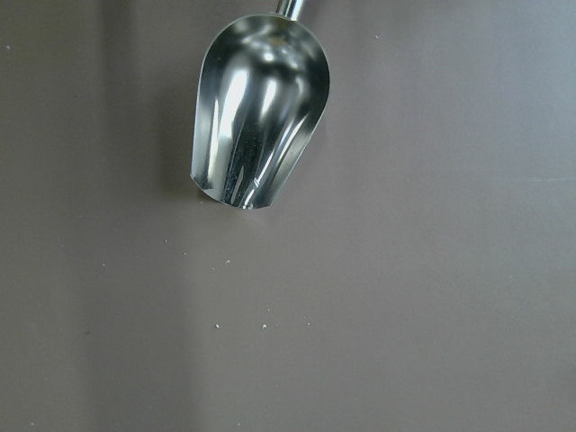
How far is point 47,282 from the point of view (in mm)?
338

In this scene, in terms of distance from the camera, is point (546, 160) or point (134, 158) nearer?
point (134, 158)

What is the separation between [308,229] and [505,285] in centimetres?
18.1

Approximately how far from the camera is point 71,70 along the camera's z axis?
0.334 meters

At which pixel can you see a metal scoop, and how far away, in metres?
[259, 112], 0.319 metres

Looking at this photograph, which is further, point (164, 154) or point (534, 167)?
point (534, 167)

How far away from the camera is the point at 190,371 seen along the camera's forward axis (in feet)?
1.143

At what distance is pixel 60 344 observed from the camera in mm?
340

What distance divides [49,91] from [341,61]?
238mm

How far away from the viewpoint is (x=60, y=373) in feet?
1.118

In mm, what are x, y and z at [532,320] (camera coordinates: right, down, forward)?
(216, 94, 368)

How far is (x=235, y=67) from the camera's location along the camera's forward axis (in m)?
0.308

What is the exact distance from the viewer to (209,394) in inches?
13.78

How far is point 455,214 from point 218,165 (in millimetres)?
206

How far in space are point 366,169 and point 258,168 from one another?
0.308ft

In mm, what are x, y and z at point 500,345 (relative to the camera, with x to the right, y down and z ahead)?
(187, 115, 367)

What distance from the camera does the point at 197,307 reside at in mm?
347
